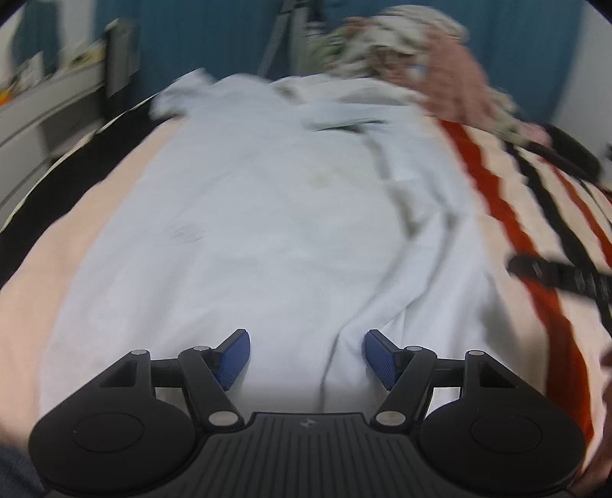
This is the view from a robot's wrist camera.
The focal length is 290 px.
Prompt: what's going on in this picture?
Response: a black gripper with blue fingertips is facing a bed where white cloth is spread over a striped cover, with more fabric piled at the far end.

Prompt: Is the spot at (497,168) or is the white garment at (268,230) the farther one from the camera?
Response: the spot at (497,168)

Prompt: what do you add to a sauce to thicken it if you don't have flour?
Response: cornstarch mixed with cold water

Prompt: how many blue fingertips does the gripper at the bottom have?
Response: there are two blue fingertips.

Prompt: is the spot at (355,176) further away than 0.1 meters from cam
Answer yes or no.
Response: yes

